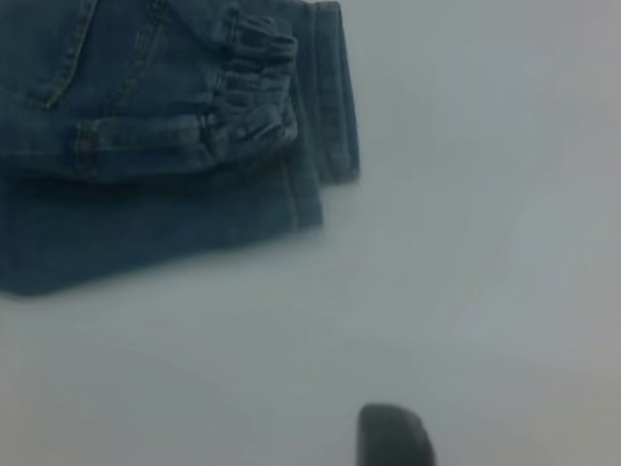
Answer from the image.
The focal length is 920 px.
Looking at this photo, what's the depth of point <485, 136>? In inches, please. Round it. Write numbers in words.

Twenty-four inches.

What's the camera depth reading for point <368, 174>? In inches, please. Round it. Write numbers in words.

Twenty-three inches.

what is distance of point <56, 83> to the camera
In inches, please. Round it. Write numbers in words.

Twenty-two inches.

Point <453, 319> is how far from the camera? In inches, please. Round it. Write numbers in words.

Twenty inches.

